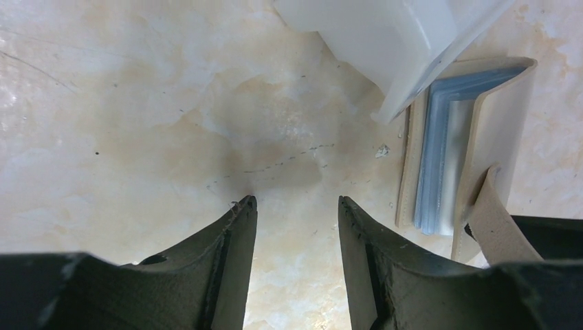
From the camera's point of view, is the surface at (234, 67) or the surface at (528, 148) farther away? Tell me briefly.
the surface at (528, 148)
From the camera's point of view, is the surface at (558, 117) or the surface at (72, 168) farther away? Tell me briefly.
the surface at (558, 117)
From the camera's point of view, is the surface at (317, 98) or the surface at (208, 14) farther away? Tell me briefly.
the surface at (317, 98)
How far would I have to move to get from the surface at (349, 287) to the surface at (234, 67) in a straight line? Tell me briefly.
About 10.2 cm.
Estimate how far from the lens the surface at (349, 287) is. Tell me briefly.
Depth: 11.7 cm.
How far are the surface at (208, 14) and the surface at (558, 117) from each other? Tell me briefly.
Around 24.8 cm.
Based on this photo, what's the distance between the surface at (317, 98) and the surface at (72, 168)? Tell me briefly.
About 11.0 cm apart.
